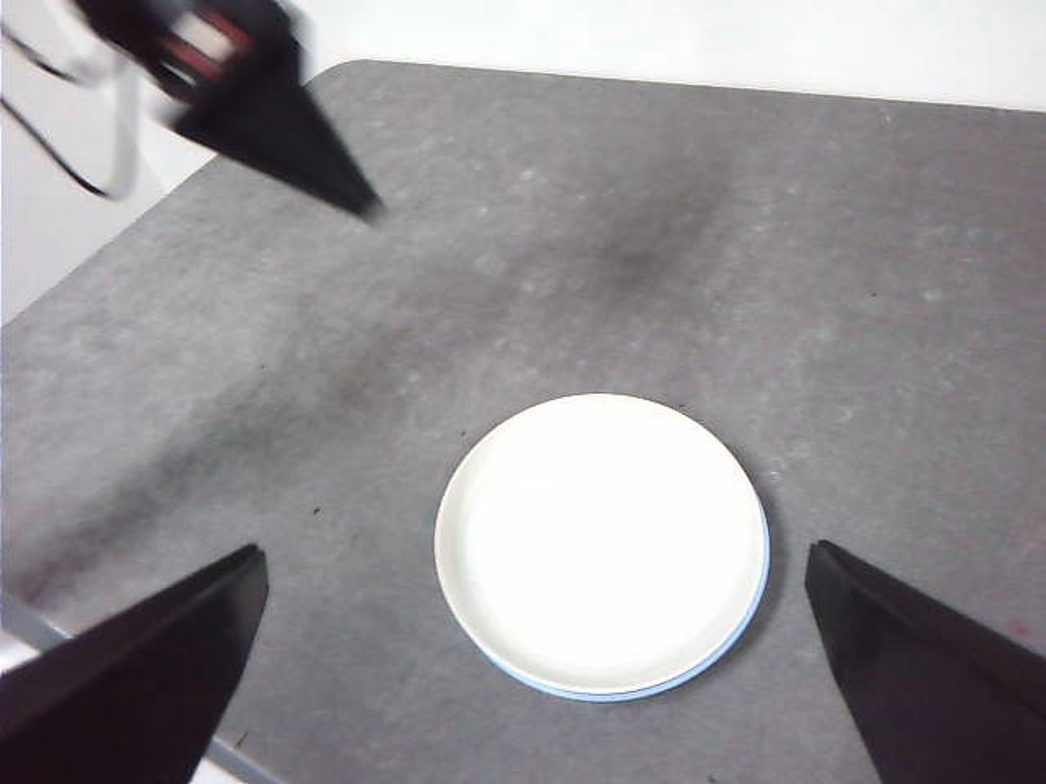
The blue plate near column 728, row 645 is at a depth of 0.406m.
The breadth of the white plate near column 603, row 541 is about 0.201m.
The white plate near column 603, row 541 has a depth from the camera of 0.478m.
